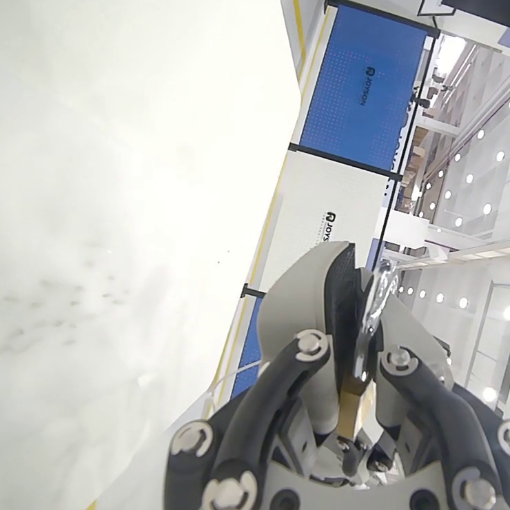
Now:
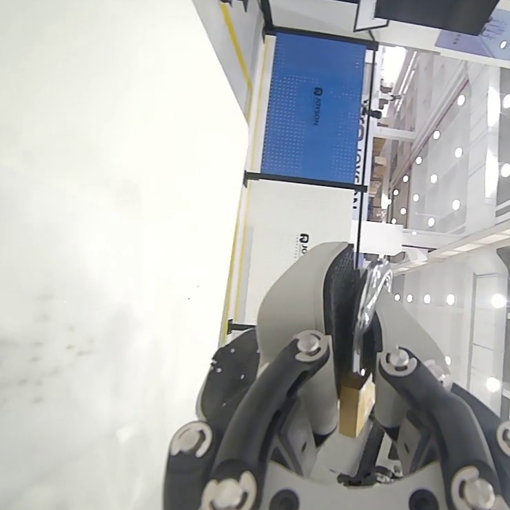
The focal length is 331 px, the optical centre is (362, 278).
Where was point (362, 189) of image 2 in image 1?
[397, 178]
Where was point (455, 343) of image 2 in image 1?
[459, 347]
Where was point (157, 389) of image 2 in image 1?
[176, 344]
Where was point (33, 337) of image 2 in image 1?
[78, 281]
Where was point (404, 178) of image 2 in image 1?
[439, 173]
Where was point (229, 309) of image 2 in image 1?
[245, 273]
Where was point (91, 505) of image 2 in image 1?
[101, 444]
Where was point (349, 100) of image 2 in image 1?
[399, 85]
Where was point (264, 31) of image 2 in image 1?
[327, 1]
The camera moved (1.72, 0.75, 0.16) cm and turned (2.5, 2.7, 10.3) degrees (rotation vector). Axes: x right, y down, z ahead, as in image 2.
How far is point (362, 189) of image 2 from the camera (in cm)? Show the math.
Match in image 1: (397, 178)
Lens distortion: small
Corrected for the turn = (397, 178) rotated by (-2.5, -2.7, -10.3) degrees = (364, 191)
Shift in x = 364 - 362 = 2 px, too small to triangulate
Depth by eye ≈ 312.4 cm
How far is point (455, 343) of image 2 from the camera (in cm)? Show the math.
Match in image 1: (459, 347)
Lens distortion: small
Corrected for the turn = (459, 347) rotated by (-2.5, -2.7, -10.3) degrees = (455, 344)
Shift in y = 344 - 343 = 1 px, too small to triangulate
Depth by eye ≈ 615.5 cm
